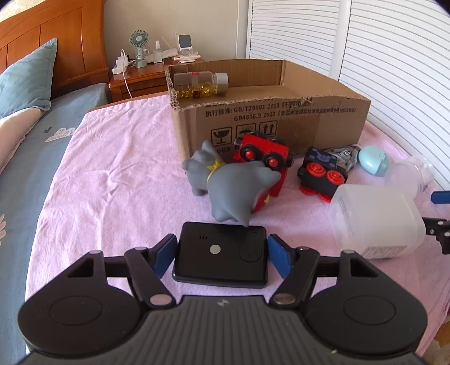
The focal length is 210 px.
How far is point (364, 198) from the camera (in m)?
0.14
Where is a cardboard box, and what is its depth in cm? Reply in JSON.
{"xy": [286, 100], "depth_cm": 18.4}
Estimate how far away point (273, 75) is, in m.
0.40
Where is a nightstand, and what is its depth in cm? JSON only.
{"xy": [146, 80], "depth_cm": 76.7}
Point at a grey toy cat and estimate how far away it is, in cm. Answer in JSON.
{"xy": [236, 188], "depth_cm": 15.5}
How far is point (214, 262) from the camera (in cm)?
13.9
